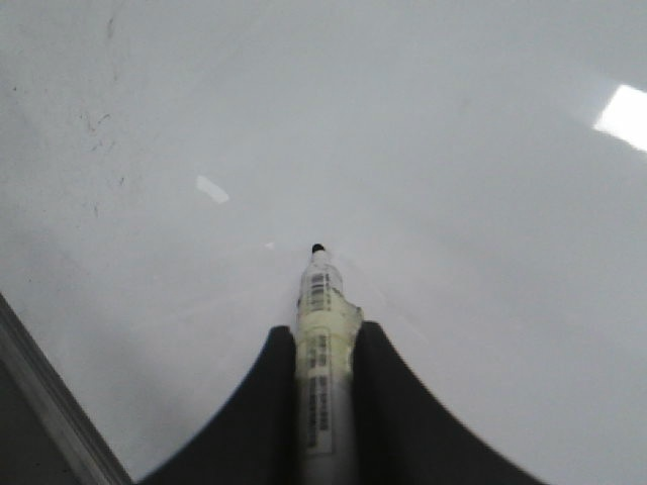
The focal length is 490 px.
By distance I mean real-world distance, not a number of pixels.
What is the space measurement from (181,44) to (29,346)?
157 mm

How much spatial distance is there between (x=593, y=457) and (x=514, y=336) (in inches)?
1.68

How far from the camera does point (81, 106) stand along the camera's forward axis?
0.248 m

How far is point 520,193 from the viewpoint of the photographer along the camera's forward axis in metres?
0.180

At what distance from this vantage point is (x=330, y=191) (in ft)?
0.663

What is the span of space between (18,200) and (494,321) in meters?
0.231

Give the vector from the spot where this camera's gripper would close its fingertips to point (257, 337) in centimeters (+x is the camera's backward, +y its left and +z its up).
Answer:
(-8.2, 2.9, -1.1)

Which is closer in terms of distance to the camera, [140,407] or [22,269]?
[140,407]

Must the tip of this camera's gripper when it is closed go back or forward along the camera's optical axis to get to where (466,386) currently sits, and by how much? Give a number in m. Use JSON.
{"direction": "forward", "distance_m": 0.053}

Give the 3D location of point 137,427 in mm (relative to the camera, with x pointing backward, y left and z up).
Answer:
(-208, 79, -81)

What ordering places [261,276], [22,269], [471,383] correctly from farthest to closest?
[22,269], [261,276], [471,383]

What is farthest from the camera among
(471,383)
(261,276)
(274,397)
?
(261,276)

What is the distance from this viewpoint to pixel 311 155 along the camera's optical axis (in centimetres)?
20.7

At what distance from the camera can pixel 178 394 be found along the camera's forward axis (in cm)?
20.4

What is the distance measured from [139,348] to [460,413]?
135 mm

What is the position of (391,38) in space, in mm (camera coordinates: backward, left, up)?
(-206, -27, 80)

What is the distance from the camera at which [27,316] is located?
23.5 cm

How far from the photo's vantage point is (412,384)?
89 mm

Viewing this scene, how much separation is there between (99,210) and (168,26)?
0.094 metres

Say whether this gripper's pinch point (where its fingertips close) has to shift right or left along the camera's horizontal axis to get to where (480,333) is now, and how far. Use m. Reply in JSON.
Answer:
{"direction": "right", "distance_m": 0.053}

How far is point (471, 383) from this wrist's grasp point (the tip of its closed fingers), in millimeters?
75

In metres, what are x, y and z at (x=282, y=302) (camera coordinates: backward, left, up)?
(-0.200, 0.018, -0.029)

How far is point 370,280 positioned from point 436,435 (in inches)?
4.62

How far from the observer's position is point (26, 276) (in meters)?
0.239

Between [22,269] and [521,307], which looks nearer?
[521,307]

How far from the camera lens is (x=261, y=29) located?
0.223 meters

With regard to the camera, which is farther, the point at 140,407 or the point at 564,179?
the point at 140,407
